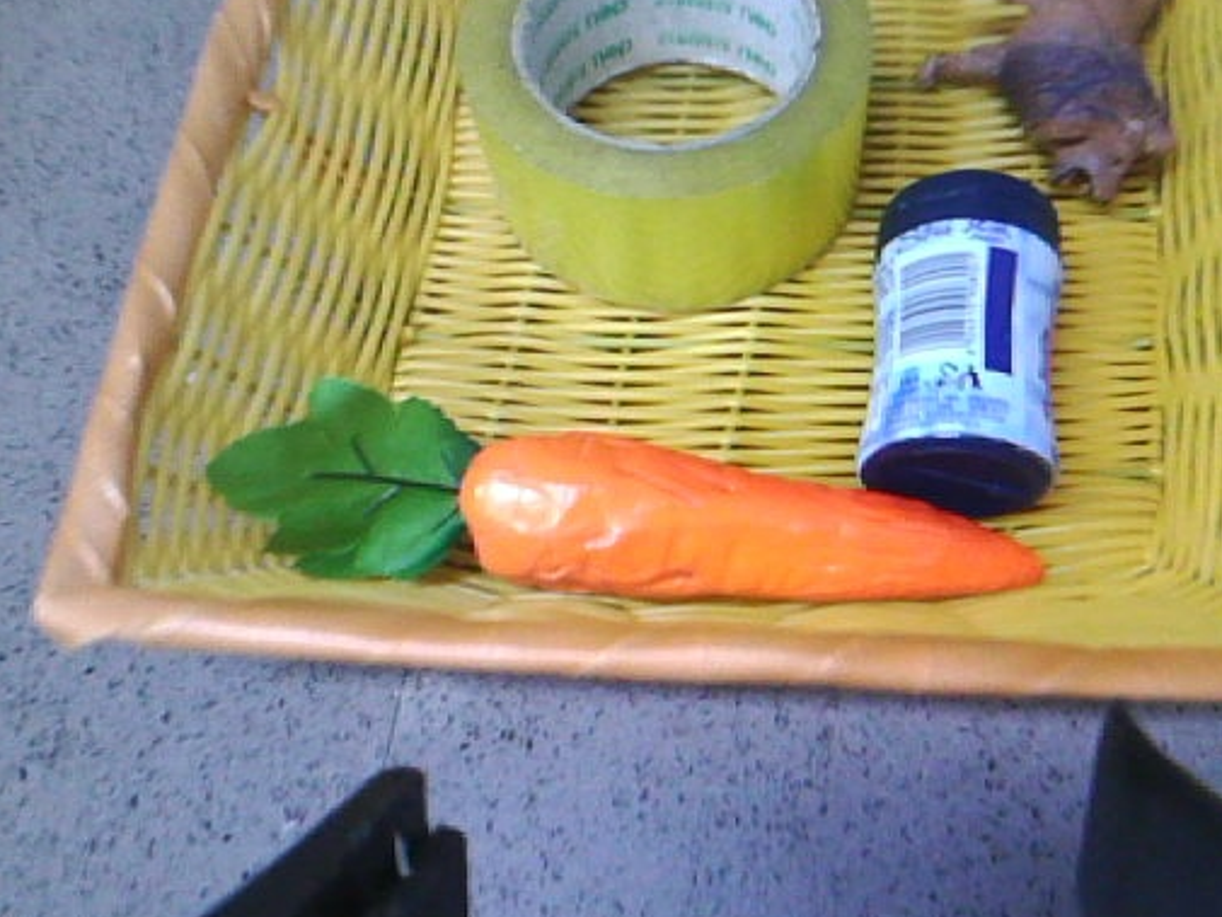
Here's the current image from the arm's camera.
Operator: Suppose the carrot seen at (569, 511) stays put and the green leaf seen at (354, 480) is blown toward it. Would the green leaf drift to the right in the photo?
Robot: Yes.
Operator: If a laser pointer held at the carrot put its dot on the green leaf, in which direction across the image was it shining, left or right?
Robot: Left.
